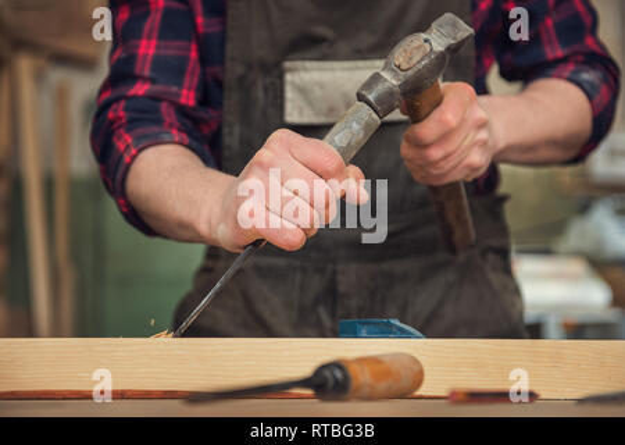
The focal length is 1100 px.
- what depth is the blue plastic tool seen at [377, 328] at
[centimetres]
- 114.0 centimetres
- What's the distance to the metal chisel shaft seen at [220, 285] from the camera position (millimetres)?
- 1123 millimetres
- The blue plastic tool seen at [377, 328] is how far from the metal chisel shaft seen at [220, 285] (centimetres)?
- 16.8 centimetres
